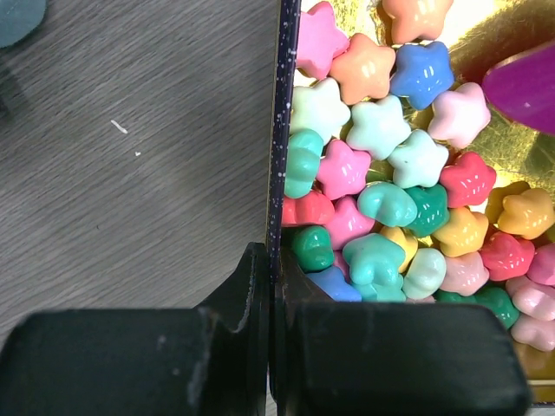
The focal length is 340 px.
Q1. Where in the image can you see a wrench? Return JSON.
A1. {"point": null}

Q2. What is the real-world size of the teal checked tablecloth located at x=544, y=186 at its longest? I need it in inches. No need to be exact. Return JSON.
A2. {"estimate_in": null}

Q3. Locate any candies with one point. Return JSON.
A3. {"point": [373, 200]}

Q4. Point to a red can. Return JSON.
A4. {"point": null}

